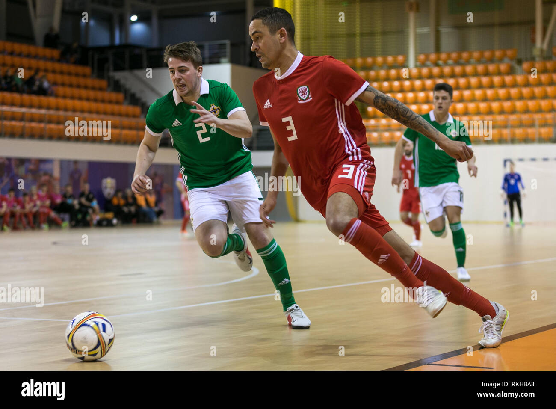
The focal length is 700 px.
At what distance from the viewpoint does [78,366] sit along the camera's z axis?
13.4 feet

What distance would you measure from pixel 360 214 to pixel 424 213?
4.67m

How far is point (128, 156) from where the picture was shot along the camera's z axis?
985 inches

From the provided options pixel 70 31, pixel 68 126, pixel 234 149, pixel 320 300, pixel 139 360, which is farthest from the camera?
pixel 70 31

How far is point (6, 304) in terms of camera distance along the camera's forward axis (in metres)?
6.73

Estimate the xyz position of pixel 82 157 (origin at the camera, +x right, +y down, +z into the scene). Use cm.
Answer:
(-654, -158, 2352)

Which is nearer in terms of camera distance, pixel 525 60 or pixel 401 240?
pixel 401 240

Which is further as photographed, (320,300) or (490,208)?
(490,208)

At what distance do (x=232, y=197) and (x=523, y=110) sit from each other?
2170cm

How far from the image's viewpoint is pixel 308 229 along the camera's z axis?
883 inches

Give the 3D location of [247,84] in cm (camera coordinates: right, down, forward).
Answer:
(-124, -483, 2844)

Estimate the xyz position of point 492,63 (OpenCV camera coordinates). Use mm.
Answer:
(8632, -5660, 28266)

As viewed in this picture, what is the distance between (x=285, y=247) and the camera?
47.3ft

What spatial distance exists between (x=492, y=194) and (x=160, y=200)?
12.6 m

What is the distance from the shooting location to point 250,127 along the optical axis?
5141 millimetres

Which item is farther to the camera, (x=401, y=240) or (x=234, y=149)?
(x=234, y=149)

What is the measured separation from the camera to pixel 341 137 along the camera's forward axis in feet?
15.2

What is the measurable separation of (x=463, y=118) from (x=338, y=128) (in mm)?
21386

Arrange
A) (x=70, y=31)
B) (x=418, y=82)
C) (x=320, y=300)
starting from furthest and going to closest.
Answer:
1. (x=70, y=31)
2. (x=418, y=82)
3. (x=320, y=300)

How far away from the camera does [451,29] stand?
3031cm

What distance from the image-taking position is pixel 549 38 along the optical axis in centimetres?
2827

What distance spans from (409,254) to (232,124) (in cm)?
151

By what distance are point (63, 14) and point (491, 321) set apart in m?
33.2
